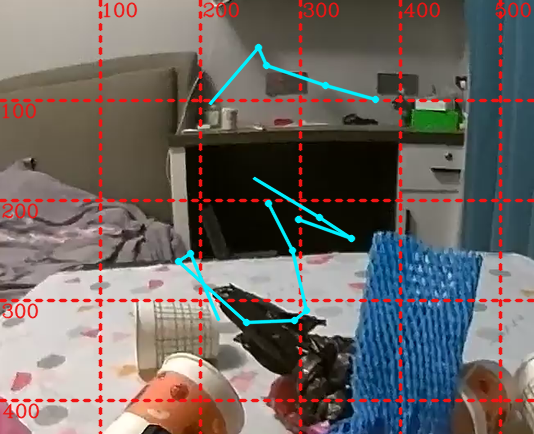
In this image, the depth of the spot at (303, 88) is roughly 2.0 metres.
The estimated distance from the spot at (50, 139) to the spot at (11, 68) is 0.5 metres.
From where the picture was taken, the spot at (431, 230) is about 1.5 metres away.
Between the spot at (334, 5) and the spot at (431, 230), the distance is 1.1 metres.
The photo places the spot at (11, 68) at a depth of 2.0 metres.
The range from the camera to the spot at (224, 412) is 0.3 metres.
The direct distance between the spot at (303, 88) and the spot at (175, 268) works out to 1.5 metres.
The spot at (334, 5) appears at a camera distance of 2.0 metres.
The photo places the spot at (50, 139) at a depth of 1.9 metres.
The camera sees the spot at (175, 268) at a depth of 0.7 metres.
